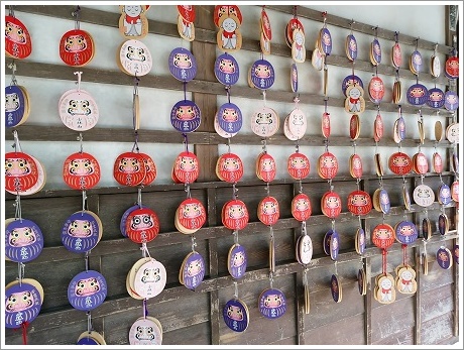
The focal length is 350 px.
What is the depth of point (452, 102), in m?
1.622
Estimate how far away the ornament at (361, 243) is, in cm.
131.9
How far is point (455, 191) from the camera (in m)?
1.589
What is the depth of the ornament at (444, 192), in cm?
161.0
